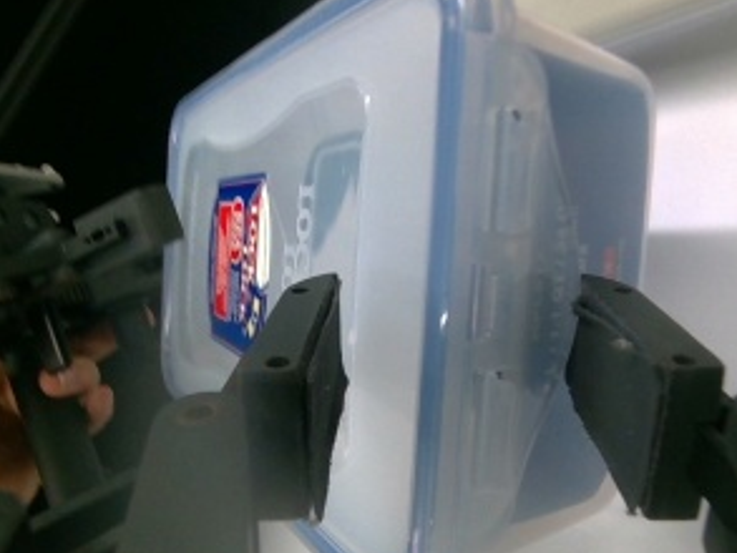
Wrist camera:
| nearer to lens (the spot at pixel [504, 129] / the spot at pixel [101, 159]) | the spot at pixel [504, 129] |
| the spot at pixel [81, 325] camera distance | 10.8in |
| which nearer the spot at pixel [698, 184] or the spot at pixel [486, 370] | the spot at pixel [486, 370] |
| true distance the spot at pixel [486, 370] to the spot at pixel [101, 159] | 44.9in |
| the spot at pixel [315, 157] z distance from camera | 6.4in |
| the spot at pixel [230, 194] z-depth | 8.5in |
